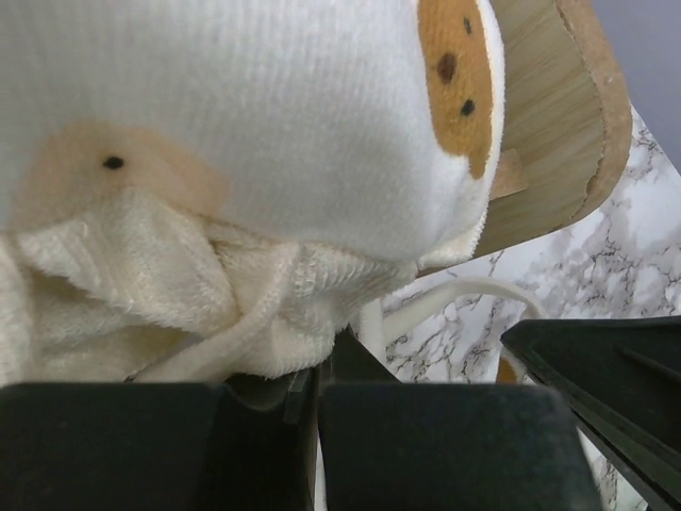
<question>Of the two, point (610, 386) and point (519, 346), which is closest to the camera?
A: point (610, 386)
B: point (519, 346)</question>
<answer>A</answer>
<question>Of the two, point (513, 79) and point (644, 224), which is closest to the camera?
A: point (644, 224)
B: point (513, 79)</question>
<answer>B</answer>
<question>Of the two, point (597, 417) and point (452, 290), which is closest to the camera?
A: point (452, 290)
B: point (597, 417)</question>
<answer>B</answer>
<question>Is point (464, 72) at less than 10 centimetres from the camera?
A: Yes
B: No</question>
<answer>A</answer>
